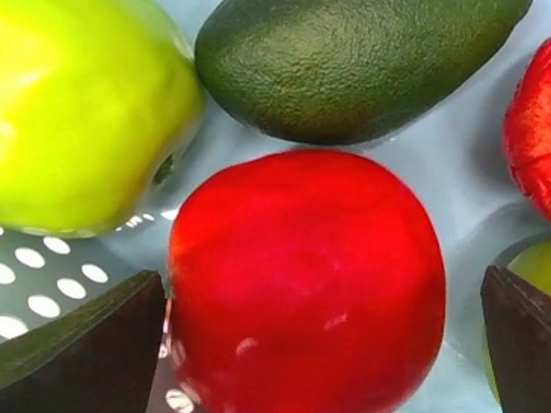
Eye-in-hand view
Query: If the image were spun half a turn in its own plane, would the yellow-green apple lie to the right or left of the red fruit at (x=305, y=293)?
Result: Right.
Query: Which way does the yellow-green apple slide in the picture if it's pulled away from the red fruit at (x=305, y=293), right or left?
Result: Left.
Query: Treating the image as a 2D array with row 0 at the bottom, is the yellow-green apple in a higher-numbered row than the red fruit at (x=305, y=293)?
Result: Yes.
Query: If the dark avocado swapped spots with whatever lies at the centre of the frame, would the centre item head right or left?
Result: Right.
